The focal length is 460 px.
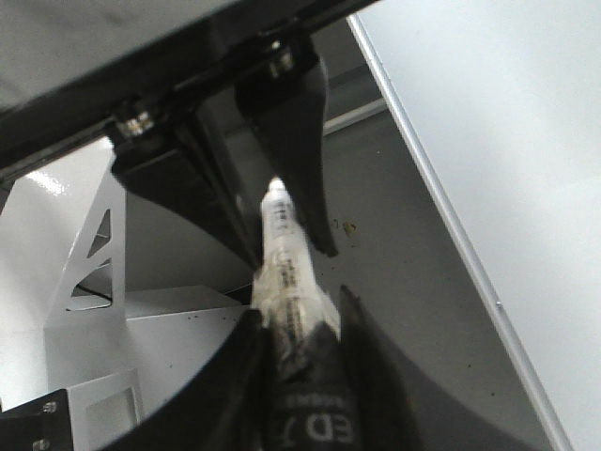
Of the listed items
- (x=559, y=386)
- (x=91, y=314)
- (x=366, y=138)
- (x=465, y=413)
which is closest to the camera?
(x=465, y=413)

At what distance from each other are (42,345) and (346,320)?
492mm

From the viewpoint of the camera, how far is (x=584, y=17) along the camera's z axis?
294mm

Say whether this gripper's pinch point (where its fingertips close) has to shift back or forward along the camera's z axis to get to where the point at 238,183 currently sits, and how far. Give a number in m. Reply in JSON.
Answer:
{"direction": "forward", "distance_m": 0.033}

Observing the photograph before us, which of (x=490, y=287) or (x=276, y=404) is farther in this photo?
(x=490, y=287)

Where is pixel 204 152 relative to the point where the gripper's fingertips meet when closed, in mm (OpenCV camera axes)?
(-29, -50, 15)

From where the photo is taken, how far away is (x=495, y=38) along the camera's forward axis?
358 mm

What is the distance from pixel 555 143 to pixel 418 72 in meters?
0.163

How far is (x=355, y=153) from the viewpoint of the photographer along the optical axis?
124.9 cm

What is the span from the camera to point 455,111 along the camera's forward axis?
0.410m

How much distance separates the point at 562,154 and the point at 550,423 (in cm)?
20.6

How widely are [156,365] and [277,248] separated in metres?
0.541

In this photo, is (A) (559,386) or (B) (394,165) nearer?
(A) (559,386)

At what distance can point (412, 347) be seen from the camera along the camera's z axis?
40.46 inches

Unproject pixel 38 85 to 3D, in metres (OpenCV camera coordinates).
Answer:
(-0.039, -0.019, 0.069)

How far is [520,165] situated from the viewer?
35.5 cm

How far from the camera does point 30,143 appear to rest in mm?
116

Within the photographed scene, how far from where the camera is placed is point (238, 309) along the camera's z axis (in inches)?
34.00

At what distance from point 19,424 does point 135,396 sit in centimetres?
20.6

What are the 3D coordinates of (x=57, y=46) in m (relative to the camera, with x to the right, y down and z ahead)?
(-0.034, -0.024, 0.066)

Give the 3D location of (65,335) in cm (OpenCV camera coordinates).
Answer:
(-25.9, 13.5, 52.1)

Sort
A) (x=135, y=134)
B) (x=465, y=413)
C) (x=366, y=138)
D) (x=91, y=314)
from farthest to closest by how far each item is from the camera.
(x=366, y=138)
(x=91, y=314)
(x=135, y=134)
(x=465, y=413)

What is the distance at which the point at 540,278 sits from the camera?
35.4 centimetres

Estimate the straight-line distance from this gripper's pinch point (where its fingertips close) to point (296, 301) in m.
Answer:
0.011

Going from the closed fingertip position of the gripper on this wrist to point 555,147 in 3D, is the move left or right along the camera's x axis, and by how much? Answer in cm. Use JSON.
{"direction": "right", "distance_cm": 17.7}

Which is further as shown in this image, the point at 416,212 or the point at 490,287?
the point at 416,212

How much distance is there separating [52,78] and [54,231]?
47.6 centimetres
